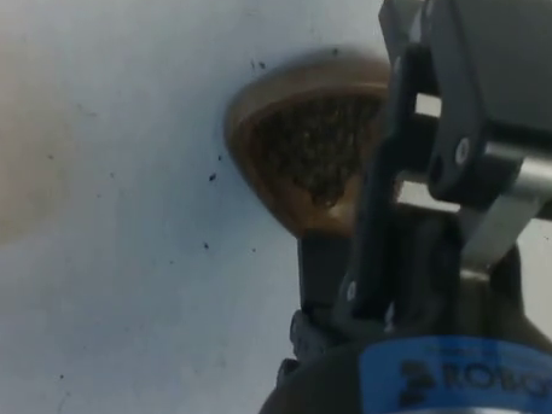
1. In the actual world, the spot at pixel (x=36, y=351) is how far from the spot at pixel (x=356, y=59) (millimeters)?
Around 232 millimeters.
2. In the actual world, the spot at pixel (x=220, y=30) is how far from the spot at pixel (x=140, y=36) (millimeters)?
Around 31 millimeters.
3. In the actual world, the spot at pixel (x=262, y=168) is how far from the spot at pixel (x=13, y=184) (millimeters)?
Around 111 millimeters.
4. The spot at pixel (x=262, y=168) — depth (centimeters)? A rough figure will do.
30 centimeters or so.
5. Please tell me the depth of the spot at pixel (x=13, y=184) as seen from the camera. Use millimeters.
It's 324 millimeters away.
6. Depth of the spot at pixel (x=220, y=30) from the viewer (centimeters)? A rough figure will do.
Roughly 29 centimeters.
